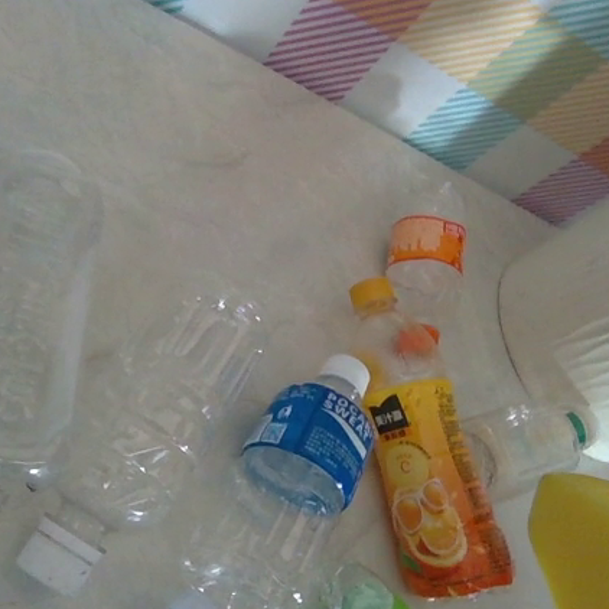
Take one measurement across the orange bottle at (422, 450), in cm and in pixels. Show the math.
Real size ≈ 20.0 cm
Endpoints: (374, 279), (464, 595)
Size in the image = √((464 - 374)² + (595 - 279)²) = 329 px
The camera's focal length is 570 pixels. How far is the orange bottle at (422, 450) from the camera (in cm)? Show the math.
Distance = focal length × real size / size in the image = 570 × 20.0 / 329 = 34.7 cm
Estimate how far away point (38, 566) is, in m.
0.232
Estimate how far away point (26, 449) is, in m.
0.198
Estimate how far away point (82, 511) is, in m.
0.242
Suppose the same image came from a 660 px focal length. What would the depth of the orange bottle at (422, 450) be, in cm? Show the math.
Distance = focal length × real size / size in the image = 660 × 20.0 / 329 = 40.1 cm
